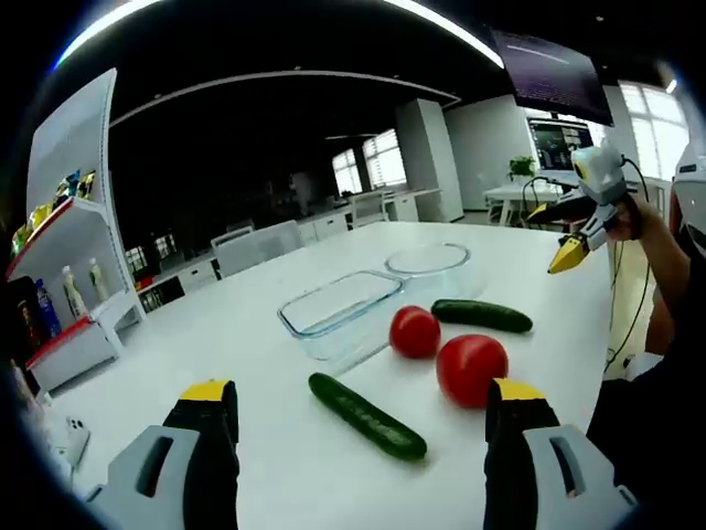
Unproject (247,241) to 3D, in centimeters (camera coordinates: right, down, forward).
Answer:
(-57.6, -13.3, 108.9)

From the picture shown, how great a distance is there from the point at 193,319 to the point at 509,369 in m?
0.791

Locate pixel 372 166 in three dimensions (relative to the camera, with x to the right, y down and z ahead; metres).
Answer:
(0.276, -2.252, 4.840)

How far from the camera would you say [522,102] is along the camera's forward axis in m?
0.459

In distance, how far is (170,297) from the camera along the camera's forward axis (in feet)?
6.656

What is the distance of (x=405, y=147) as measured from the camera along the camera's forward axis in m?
4.035

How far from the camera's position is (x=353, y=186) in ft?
15.321

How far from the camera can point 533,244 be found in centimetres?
50.6

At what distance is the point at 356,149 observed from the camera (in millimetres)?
4584

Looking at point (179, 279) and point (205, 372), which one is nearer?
point (205, 372)

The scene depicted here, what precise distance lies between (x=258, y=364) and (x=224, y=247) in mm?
915

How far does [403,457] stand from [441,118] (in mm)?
4858

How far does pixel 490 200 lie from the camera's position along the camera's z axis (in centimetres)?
216.7

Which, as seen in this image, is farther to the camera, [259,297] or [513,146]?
[513,146]

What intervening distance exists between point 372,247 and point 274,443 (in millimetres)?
733

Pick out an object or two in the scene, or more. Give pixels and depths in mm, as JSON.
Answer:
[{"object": "cucumber", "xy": [366, 416], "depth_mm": 180}]

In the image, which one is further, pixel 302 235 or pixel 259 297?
pixel 302 235

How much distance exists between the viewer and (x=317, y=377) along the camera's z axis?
9.53 inches
